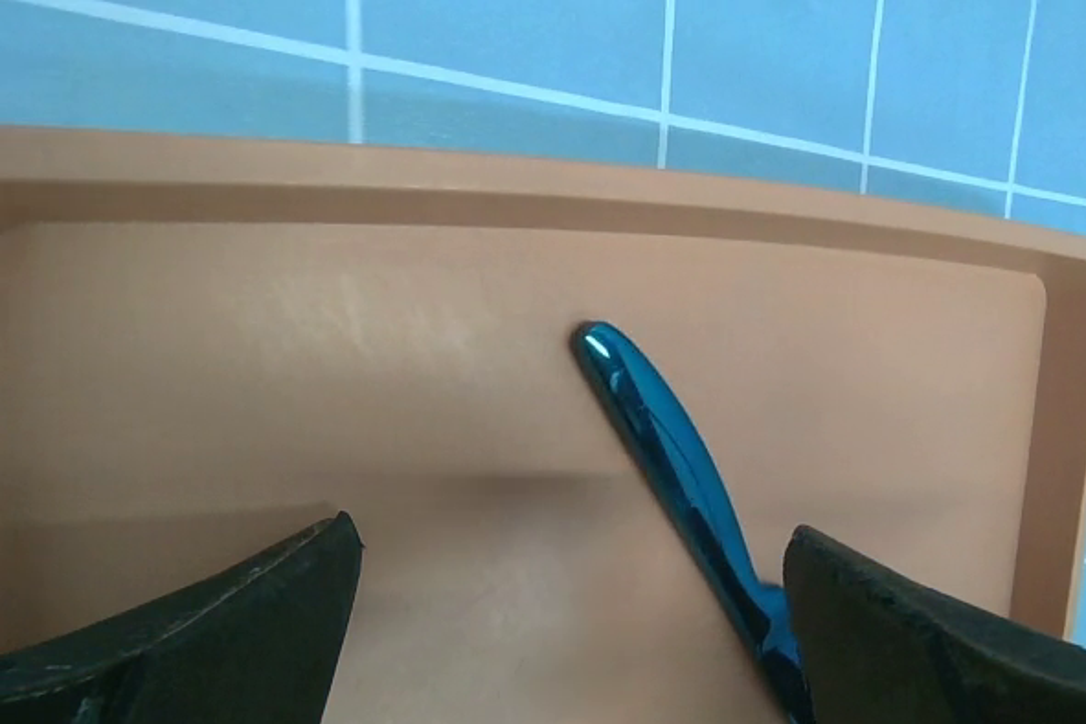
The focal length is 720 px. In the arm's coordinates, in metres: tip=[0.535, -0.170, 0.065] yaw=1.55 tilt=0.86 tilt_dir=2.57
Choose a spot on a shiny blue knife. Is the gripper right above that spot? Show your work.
Shiny blue knife: at (655, 427)
Where the gripper would land: (512, 510)
Offset right in the image ≈ 0.035 m
Offset up in the image ≈ 0.019 m
Image right, in the arm's axes = (cos(yaw), sin(yaw)) = (cos(1.55), sin(1.55)) = (0.021, 1.000)
Image up, in the arm's axes = (-sin(yaw), cos(yaw)) = (-1.000, 0.021)
Move = offset right × image right + offset up × image up = 0.035 × (0.021, 1.000) + 0.019 × (-1.000, 0.021) = (-0.018, 0.035) m
New position = tip + move = (0.535, -0.170) + (-0.018, 0.035) = (0.517, -0.135) m
Length of the move = √((-0.018)² + 0.035²) = 0.039 m
Lined up (within 0.02 m)? 0.039 ≥ 0.02, so no
